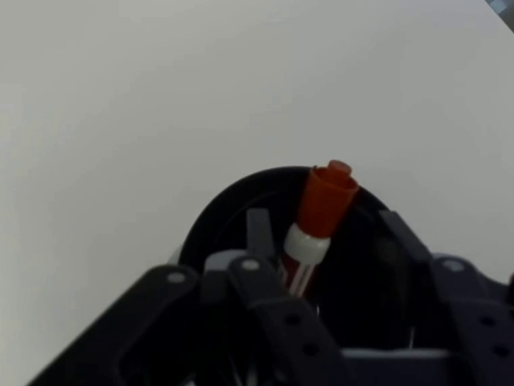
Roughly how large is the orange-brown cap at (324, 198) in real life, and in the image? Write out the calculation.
Actual size ≈ 2.9 cm
Edges: (307, 233), (343, 162)
Size in pixels = √((343 − 307)² + (233 − 162)²) = 80 px
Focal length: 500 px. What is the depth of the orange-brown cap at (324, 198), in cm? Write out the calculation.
Distance from the camera = focal length × actual size ÷ size in pixels = 500 × 2.9 ÷ 80 = 18.1 cm
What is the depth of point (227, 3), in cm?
31.8
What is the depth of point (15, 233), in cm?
24.5
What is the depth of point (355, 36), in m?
0.339
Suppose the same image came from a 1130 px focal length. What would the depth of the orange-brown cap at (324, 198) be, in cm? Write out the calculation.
Distance from the camera = focal length × actual size ÷ size in pixels = 1130 × 2.9 ÷ 80 = 41.0 cm
